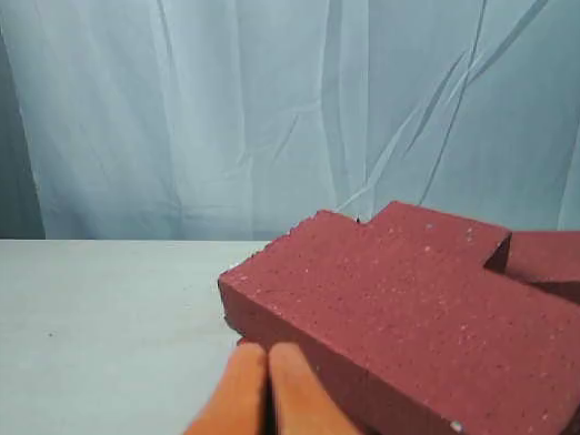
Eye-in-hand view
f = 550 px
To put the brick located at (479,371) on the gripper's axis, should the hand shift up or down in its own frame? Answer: Down
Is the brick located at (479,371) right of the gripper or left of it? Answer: Right
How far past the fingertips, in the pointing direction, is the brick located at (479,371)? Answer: About 15.6 centimetres
